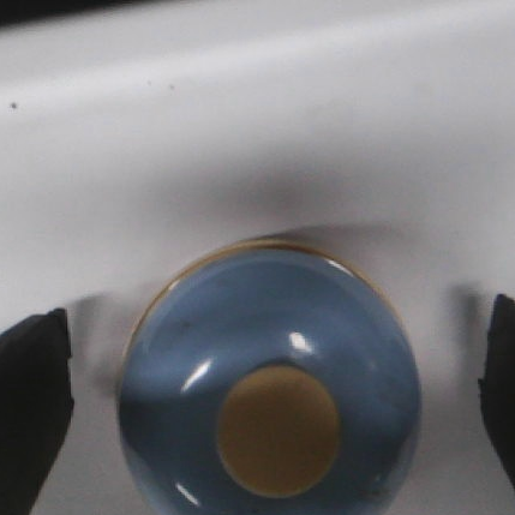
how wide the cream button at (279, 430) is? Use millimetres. Around 20 mm, I'd say.
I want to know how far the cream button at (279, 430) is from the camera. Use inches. 3.8 in or so.
